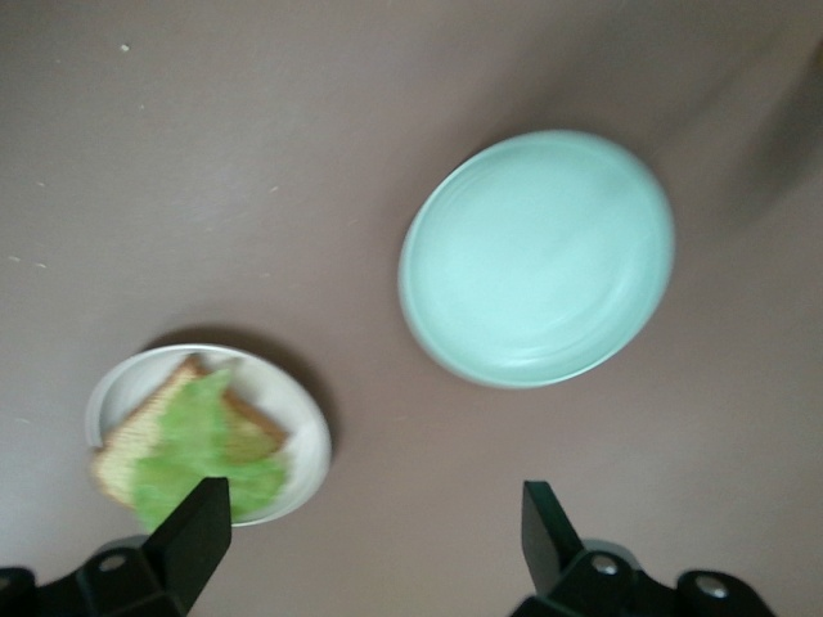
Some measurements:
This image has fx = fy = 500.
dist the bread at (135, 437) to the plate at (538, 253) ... 14 in
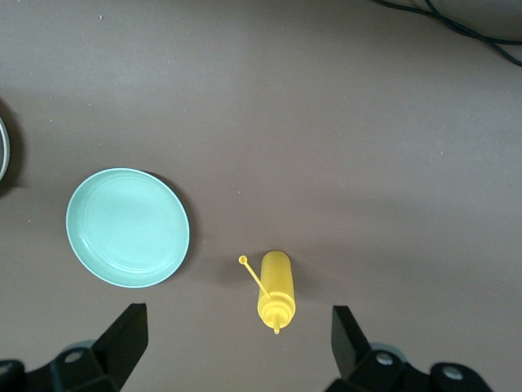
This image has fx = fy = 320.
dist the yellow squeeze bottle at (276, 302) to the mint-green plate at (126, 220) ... 11 in
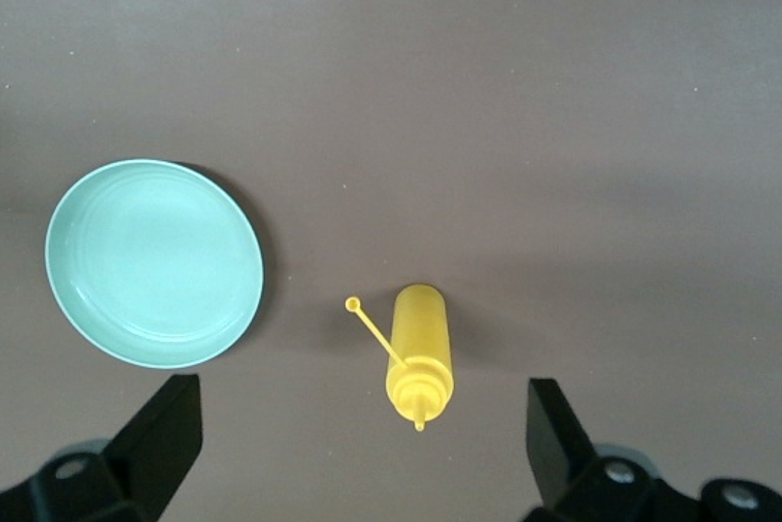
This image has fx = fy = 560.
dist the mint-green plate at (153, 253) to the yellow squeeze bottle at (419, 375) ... 11 in
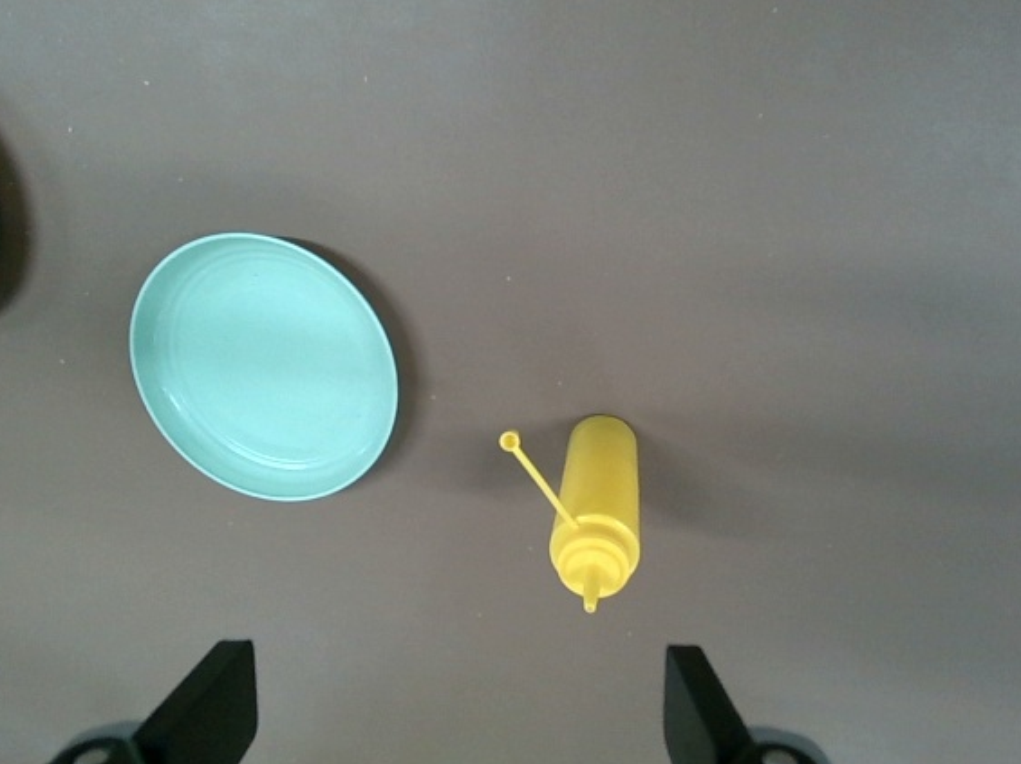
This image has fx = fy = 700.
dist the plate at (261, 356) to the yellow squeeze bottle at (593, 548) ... 11 in
